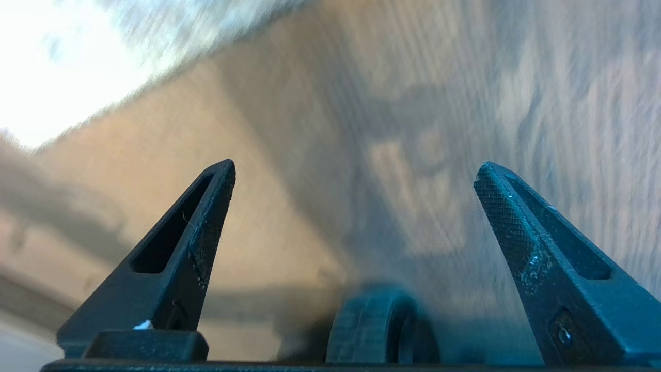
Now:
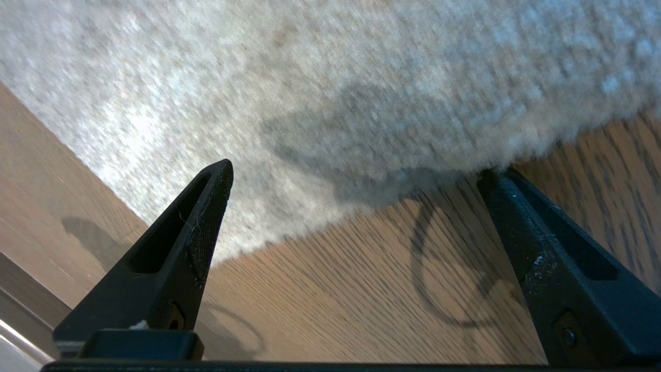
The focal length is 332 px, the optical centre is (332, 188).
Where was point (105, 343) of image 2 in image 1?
on the gripper
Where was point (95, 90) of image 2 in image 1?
out of view
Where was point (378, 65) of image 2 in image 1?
out of view
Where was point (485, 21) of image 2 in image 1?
out of view
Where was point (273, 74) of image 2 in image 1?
out of view
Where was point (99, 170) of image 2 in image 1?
out of view
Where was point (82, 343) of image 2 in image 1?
on the gripper
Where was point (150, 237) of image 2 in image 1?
on the gripper
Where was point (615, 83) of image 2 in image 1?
out of view
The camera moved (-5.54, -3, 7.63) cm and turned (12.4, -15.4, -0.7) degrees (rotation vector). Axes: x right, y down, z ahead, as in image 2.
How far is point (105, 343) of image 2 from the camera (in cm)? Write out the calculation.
Match in image 1: it moves with the camera, so can't triangulate
Depth ≈ 5.8 cm
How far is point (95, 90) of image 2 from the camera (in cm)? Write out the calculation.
Match in image 1: out of view, so can't triangulate
Depth ≈ 17.7 cm
